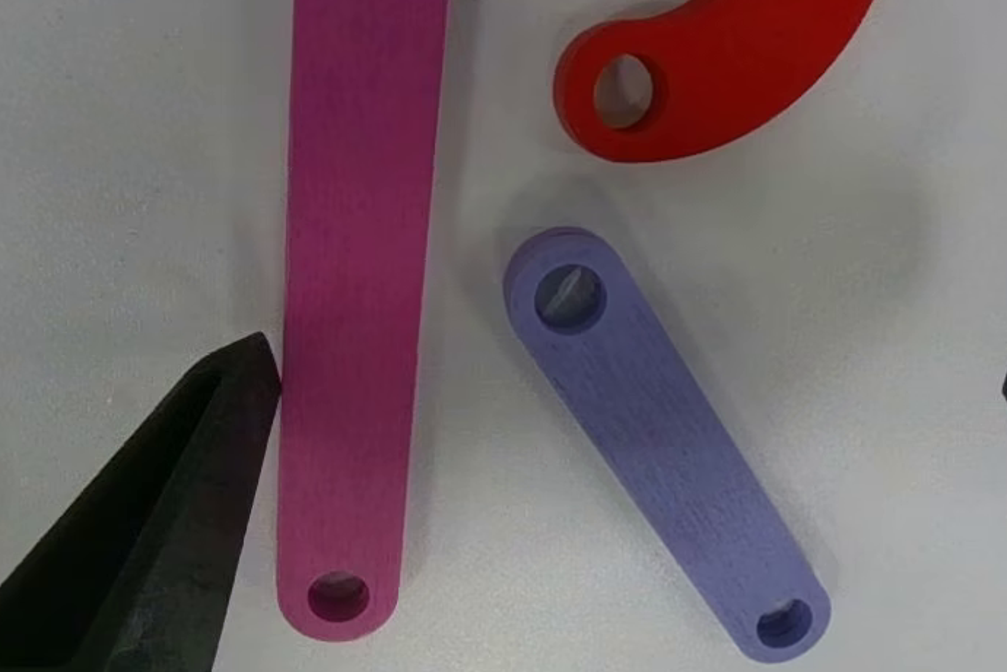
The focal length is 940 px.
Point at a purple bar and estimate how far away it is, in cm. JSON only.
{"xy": [666, 441], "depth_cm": 14.3}
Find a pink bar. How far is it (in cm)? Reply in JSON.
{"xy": [352, 252], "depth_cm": 12.3}
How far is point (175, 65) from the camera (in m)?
0.12
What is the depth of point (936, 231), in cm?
14.7
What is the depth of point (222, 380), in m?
0.11
